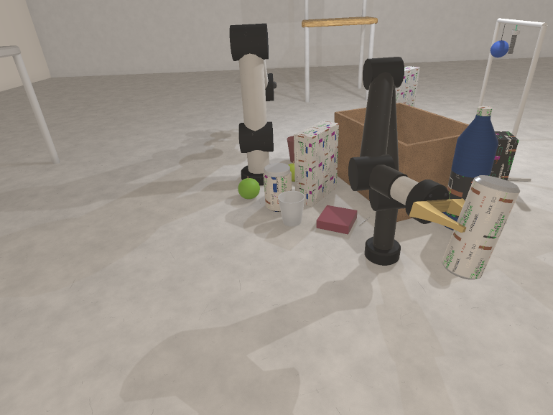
Let me know how far beyond the bottle located at (472, 156) the box located at (337, 219) sits along the viewing direction. Measure in cm. Number only.
13.3

Checking: how far is the ball located at (499, 49) from my camera right now? Measure in cm. Number only.
124.8

The spot at pixel (420, 104) is how far from the jar located at (276, 184)? Measure in cm. Number only.
147.5

For this image, determine the depth of the jar located at (276, 184). Measure in cm. Number only.
101.9

Which is nearer to the camera, would you say: the spot at pixel (383, 244) or the spot at pixel (420, 104)?
spot at pixel (383, 244)

Distance of the spot at pixel (123, 219) from the lens? Measure in cm. Number only.
107.6

